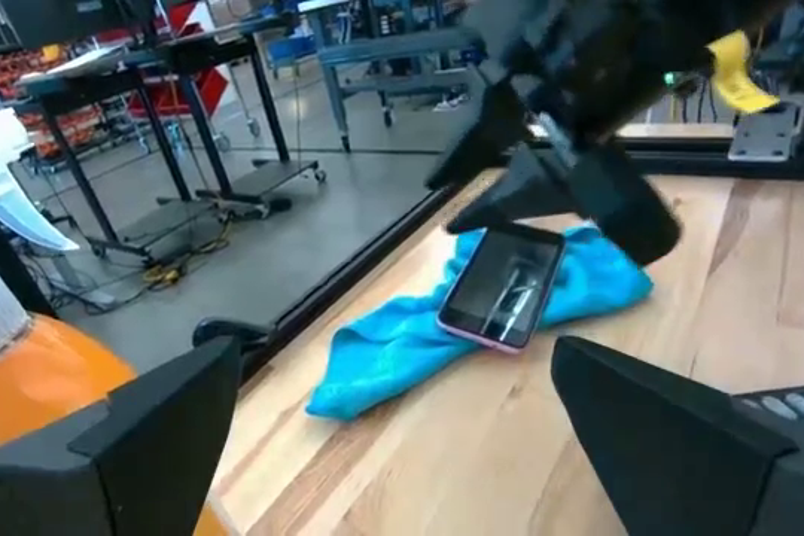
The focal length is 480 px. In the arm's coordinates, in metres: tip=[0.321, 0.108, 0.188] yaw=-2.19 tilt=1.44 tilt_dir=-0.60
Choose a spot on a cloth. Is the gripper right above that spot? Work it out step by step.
Cloth: pixel (381, 350)
Spot straight below the gripper: below the picture
Offset right in the picture ≈ -0.018 m
Offset up in the picture ≈ 0.240 m
Picture right, in the arm's axes = (cos(yaw), sin(yaw)) = (cos(-2.19), sin(-2.19)) = (-0.580, -0.814)
Picture up, in the arm's axes = (-sin(yaw), cos(yaw)) = (0.814, -0.580)
Move = offset right · picture right + offset up · picture up = -0.018 · (-0.580, -0.814) + 0.240 · (0.814, -0.580) = (0.206, -0.125) m
New position = tip + move = (0.321, 0.108) + (0.206, -0.125) = (0.527, -0.017) m
Length of the move = √(0.206² + (-0.125)²) = 0.241 m
Lined up (within 0.02 m)? 0.241 ≥ 0.02, so no
